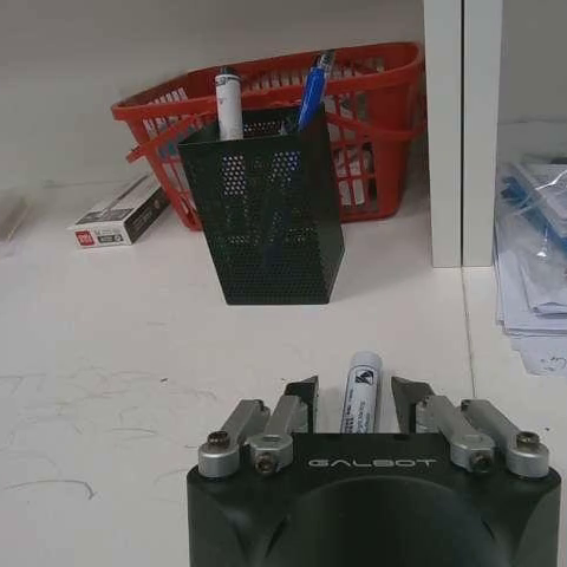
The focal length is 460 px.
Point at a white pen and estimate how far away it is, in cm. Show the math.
Pixel: (363, 395)
Edges: (345, 391), (378, 395)
Span in the image = √((378 - 345)² + (395 - 391)²) = 33 px
Real span ≈ 1.5 cm
Distance = focal length · real span / span in the image = 460 · 1.5 / 33 = 20.9 cm
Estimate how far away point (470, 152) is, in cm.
27.0
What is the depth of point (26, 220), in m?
0.525
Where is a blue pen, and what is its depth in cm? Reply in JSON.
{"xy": [311, 85], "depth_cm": 27.6}
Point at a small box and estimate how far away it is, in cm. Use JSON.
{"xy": [121, 214], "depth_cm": 43.2}
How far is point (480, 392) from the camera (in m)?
0.220
